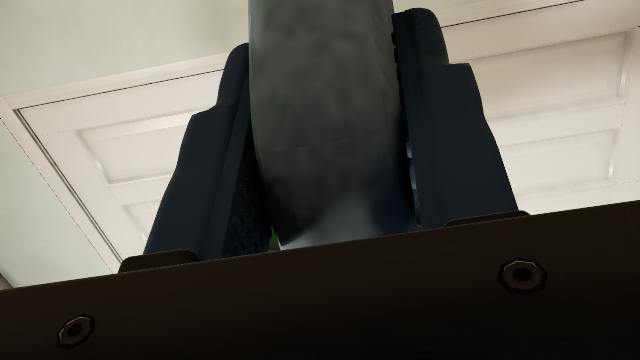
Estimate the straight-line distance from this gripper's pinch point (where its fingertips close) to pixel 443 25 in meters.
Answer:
1.448

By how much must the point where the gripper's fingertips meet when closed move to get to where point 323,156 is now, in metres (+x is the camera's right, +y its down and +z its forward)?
(-0.004, 0.027, -0.045)

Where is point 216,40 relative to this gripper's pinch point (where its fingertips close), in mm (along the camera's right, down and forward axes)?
(-281, -343, 1404)

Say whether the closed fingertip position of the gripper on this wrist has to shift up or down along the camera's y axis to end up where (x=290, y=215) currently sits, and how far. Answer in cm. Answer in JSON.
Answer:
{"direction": "down", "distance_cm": 3.7}

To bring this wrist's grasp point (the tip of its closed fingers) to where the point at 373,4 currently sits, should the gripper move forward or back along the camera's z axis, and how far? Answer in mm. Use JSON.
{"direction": "back", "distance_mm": 35}

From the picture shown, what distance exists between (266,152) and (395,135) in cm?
2.4

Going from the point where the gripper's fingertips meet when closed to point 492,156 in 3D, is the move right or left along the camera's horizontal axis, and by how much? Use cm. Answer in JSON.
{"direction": "right", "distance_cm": 2.3}

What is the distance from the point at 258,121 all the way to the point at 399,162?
0.090ft

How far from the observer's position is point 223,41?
5.101 ft

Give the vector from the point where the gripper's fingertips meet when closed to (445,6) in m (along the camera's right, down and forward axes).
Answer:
(0.315, -0.410, 1.324)

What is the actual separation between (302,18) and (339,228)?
41 millimetres

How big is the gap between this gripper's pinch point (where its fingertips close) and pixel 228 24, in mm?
1443

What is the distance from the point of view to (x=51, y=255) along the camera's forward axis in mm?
2162

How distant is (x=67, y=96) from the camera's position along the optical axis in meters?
1.688

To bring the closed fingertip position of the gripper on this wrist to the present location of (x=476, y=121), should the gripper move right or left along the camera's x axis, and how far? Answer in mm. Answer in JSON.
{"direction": "right", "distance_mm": 23}

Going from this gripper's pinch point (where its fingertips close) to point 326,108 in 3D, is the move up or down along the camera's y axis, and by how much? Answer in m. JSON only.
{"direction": "down", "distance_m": 0.018}

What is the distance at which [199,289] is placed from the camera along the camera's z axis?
68 millimetres

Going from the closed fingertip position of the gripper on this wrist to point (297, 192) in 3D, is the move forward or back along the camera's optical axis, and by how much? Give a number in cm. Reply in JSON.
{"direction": "back", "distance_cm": 4.3}

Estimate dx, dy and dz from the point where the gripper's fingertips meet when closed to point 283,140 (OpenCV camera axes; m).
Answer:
(-0.011, 0.024, -0.044)

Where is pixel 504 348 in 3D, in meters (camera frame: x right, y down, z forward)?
(0.017, 0.016, 0.054)
